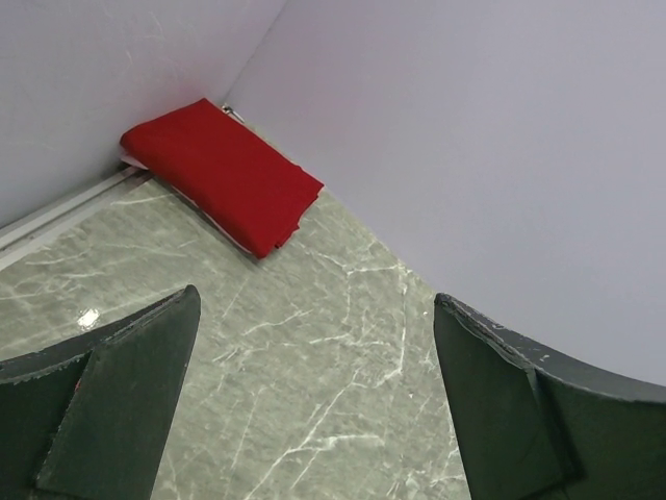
Any idea how far the surface at (437, 178) is from the surface at (24, 376)? About 73.6 centimeters.
Any idea how far the surface at (400, 325) is from the surface at (539, 469)? About 66.1 centimeters.
Any idea how far the surface at (247, 348) is from the surface at (151, 19)? About 36.6 centimeters.
Of the surface at (509, 39) and the surface at (247, 348), which sits deeper in the scene? The surface at (509, 39).
Is the surface at (400, 325) at a shallower depth than the surface at (151, 19)? No.
